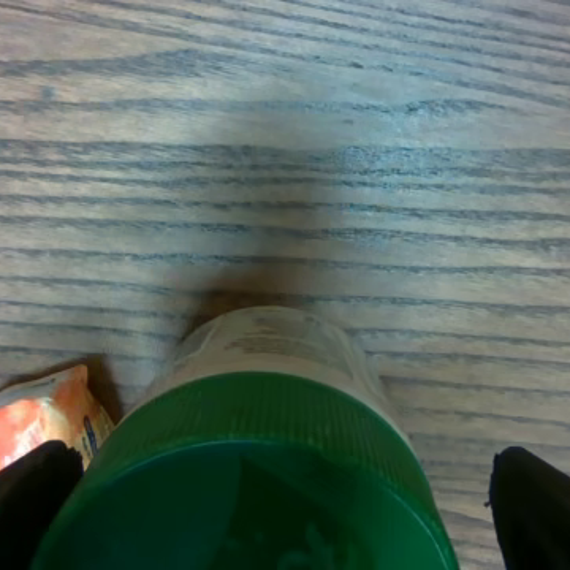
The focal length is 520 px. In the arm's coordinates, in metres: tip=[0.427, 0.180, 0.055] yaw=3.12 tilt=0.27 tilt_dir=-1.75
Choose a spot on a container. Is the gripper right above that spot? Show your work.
Container: pixel (255, 474)
Where the gripper would land: (297, 471)
Error right in the picture ≈ -0.006 m
Error up in the picture ≈ 0.014 m
Picture right, in the arm's axes = (cos(yaw), sin(yaw)) = (cos(3.12), sin(3.12)) = (-1.000, 0.022)
Picture up, in the arm's axes = (-sin(yaw), cos(yaw)) = (-0.022, -1.000)
Move = error right × picture right + error up × picture up = -0.006 × (-1.000, 0.022) + 0.014 × (-0.022, -1.000) = (0.006, -0.014) m
Goal = tip + move = (0.427, 0.180) + (0.006, -0.014) = (0.433, 0.166) m
Distance to move = √(0.006² + (-0.014)²) = 0.015 m
Lined up (within 0.02 m)? 0.015 < 0.02, so yes
